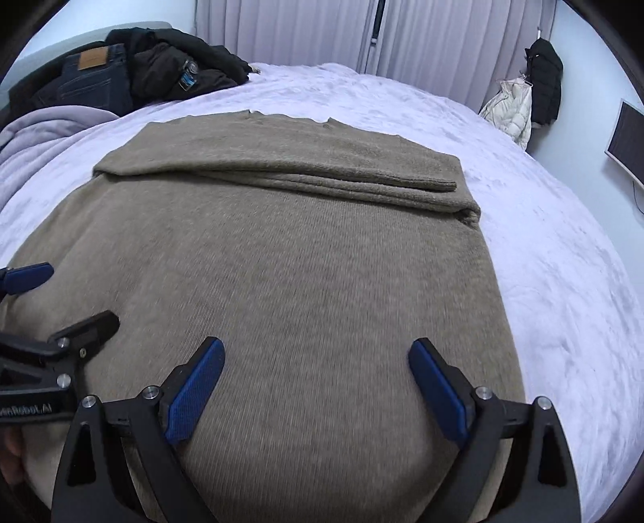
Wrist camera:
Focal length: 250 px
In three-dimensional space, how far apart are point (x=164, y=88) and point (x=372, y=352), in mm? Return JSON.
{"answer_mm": 730}
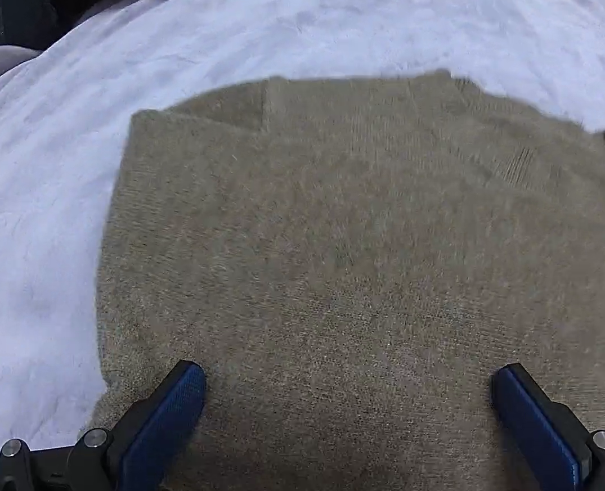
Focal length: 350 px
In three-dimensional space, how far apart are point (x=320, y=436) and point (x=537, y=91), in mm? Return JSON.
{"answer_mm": 242}
